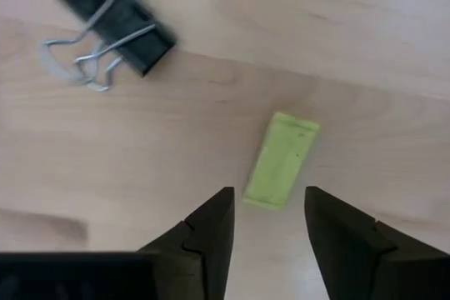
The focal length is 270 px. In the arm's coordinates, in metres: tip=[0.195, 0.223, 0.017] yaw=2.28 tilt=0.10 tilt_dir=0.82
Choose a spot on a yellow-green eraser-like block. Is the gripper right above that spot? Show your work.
Yellow-green eraser-like block: at (290, 136)
Going straight down, the gripper lands at: (265, 172)
Error right in the picture ≈ 0.010 m
Error up in the picture ≈ 0.018 m
Picture right, in the arm's axes = (cos(yaw), sin(yaw)) = (cos(2.28), sin(2.28)) = (-0.651, 0.759)
Picture up, in the arm's axes = (-sin(yaw), cos(yaw)) = (-0.759, -0.651)
Move = error right · picture right + error up · picture up = 0.010 · (-0.651, 0.759) + 0.018 · (-0.759, -0.651) = (-0.020, -0.004) m
Target = tip + move = (0.195, 0.223) + (-0.020, -0.004) = (0.175, 0.219) m
Length of the move = √((-0.020)² + (-0.004)²) = 0.02040 m
Lined up (within 0.02 m)? 0.02040 ≥ 0.02, so no
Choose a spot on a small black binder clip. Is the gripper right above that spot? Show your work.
Small black binder clip: at (133, 34)
Going straight down, the gripper lands at: (265, 172)
Error right in the picture ≈ -0.051 m
Error up in the picture ≈ 0.059 m
Picture right, in the arm's axes = (cos(yaw), sin(yaw)) = (cos(2.28), sin(2.28)) = (-0.651, 0.759)
Picture up, in the arm's axes = (-sin(yaw), cos(yaw)) = (-0.759, -0.651)
Move = error right · picture right + error up · picture up = -0.051 · (-0.651, 0.759) + 0.059 · (-0.759, -0.651) = (-0.012, -0.077) m
Target = tip + move = (0.195, 0.223) + (-0.012, -0.077) = (0.183, 0.146) m
Length of the move = √((-0.012)² + (-0.077)²) = 0.078 m
Lined up (within 0.02 m)? 0.078 ≥ 0.02, so no
